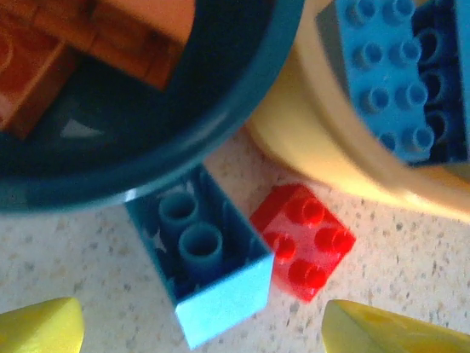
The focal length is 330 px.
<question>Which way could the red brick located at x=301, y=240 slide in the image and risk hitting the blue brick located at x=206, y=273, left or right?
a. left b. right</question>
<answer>a</answer>
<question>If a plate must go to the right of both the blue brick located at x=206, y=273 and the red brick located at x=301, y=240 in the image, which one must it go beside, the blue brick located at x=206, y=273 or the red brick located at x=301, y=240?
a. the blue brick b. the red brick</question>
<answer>b</answer>
